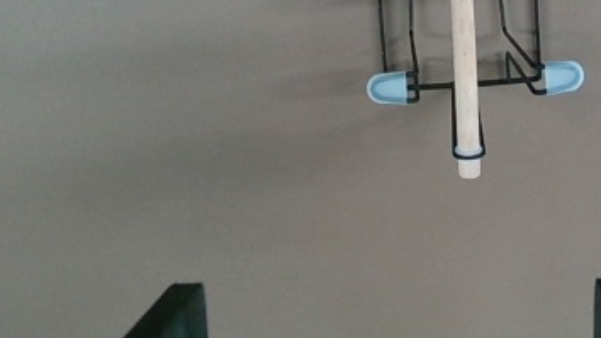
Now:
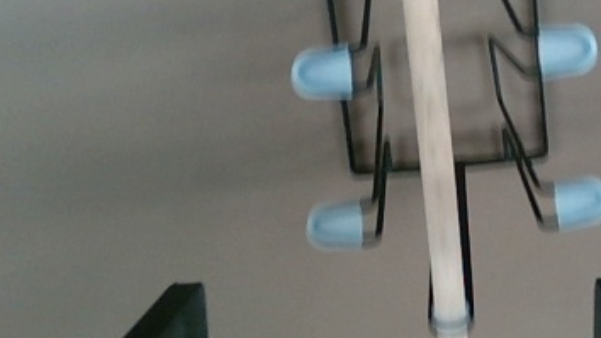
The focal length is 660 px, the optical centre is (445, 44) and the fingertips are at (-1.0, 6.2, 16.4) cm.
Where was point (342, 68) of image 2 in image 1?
out of view
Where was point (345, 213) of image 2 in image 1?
[395, 78]
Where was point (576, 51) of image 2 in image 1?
out of view
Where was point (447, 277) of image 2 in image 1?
[468, 120]
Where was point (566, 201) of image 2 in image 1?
[552, 73]
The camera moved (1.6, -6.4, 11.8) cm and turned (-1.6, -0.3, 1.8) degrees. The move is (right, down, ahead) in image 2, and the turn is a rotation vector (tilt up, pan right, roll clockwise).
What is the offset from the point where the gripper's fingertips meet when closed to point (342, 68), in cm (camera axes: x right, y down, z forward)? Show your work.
Same point in image 1: out of view, so can't triangulate
Depth by eye: about 27.2 cm
Right of the camera = (x - centre x) * depth / focal length = (342 - 445) * 27.2 / 660 = -4.2 cm
Down from the camera = (y - centre y) * depth / focal length = (68 - 44) * 27.2 / 660 = 1.0 cm
Offset = (right, down, depth) - fingertips = (-4.2, 1.0, 27.2) - (-1.0, 6.2, 16.4) = (-3.2, -5.2, 10.8) cm
If I closed now, would that point be between the fingertips? no
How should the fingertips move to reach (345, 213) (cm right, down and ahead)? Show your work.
Same point in image 1: (395, 78)
Lens distortion: small
Without the rotation = (395, 78) rotated by (1.6, 0.3, -1.8) degrees = (399, 61)
Shift in y = 61 - 213 = -152 px
Pixels from centre = 61 - 44 = 17 px
Depth = (focal length * move down - pixels from centre * move ahead) / shift = (660 * (-6.4) - 17 * 11.8) / (-152) = (-4224 - 200.6) / (-152) = -4424.6 / (-152) = 29.1 cm
Right of the camera = (x - centre x) * depth / focal length = (345 - 445) * 29.1 / 660 = -4.4 cm
Down from the camera = (y - centre y) * depth / focal length = (213 - 44) * 29.1 / 660 = 7.5 cm
Offset = (right, down, depth) - fingertips = (-4.4, 7.5, 29.1) - (-1.0, 6.2, 16.4) = (-3.4, 1.3, 12.7) cm
If I closed now, would that point be between the fingertips? no
